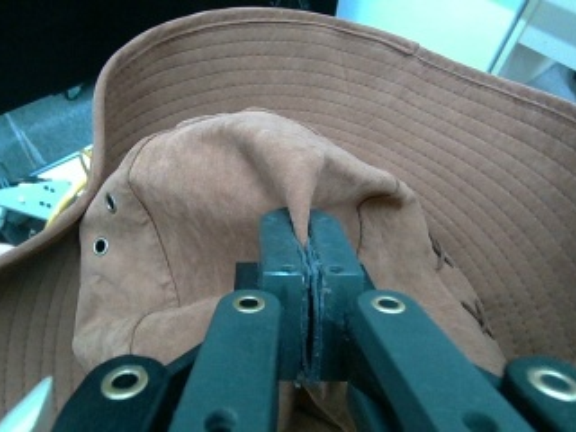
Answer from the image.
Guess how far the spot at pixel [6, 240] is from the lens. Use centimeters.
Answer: 40.2 cm.
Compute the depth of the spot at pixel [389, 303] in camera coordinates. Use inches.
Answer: 2.9 in.
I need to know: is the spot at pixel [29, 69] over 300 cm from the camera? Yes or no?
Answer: No.
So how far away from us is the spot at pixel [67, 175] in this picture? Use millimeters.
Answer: 572 mm.
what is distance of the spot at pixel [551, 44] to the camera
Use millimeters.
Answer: 1274 mm.
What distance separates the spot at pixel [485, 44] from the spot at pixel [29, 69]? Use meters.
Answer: 1.589 m.
